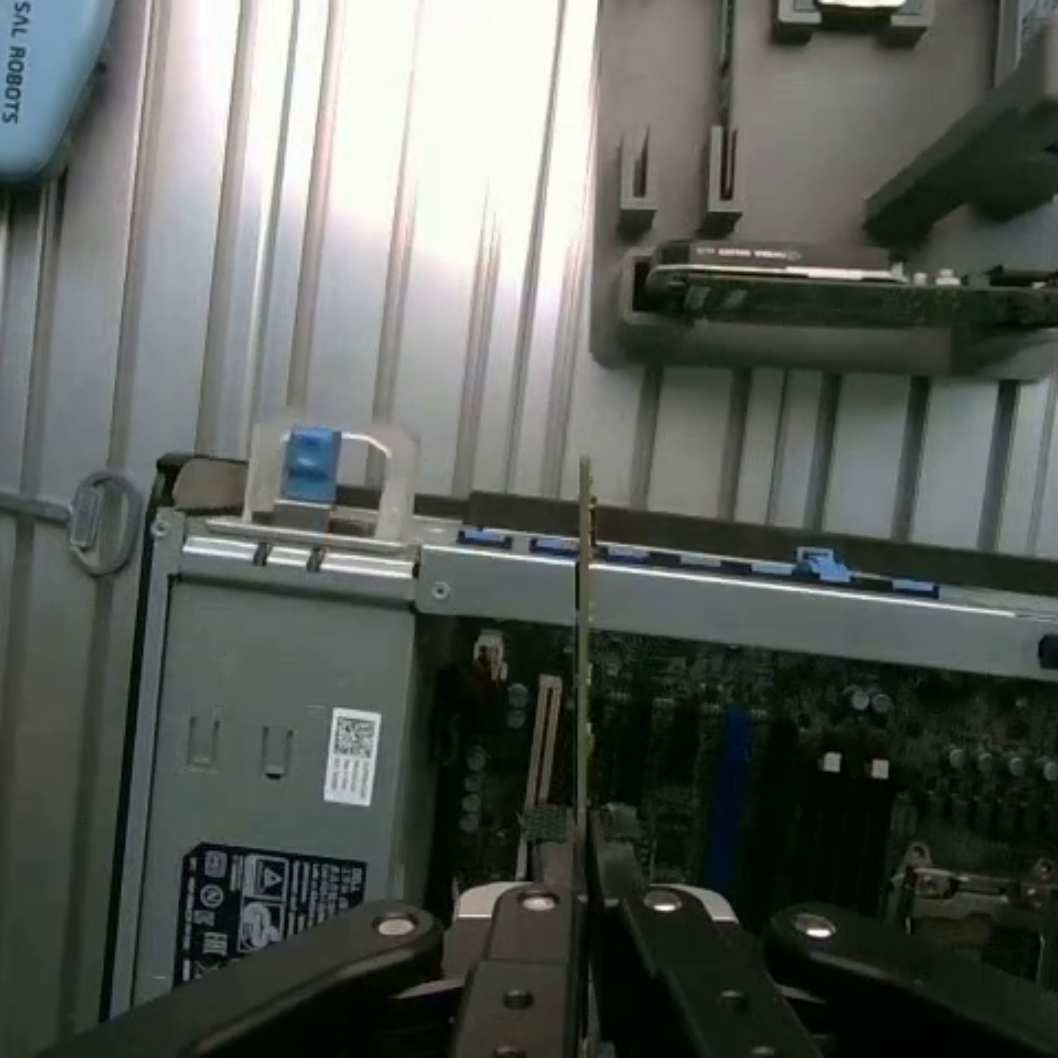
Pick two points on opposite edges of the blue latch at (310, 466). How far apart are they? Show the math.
Actual span ≈ 1.9 cm
Endpoints: (307, 500), (314, 428)
Span in the image = sqrt((314 - 307)^2 + (500 - 428)^2) = 72 px
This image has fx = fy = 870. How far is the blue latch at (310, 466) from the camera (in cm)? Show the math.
Distance from the camera = focal length * actual span / span in the image = 870 * 1.9 / 72 = 23.0 cm
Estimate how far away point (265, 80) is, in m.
0.384
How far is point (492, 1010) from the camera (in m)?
0.080
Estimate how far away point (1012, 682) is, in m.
0.373
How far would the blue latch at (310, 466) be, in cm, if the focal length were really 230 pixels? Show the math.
Distance from the camera = focal length * actual span / span in the image = 230 * 1.9 / 72 = 6.1 cm
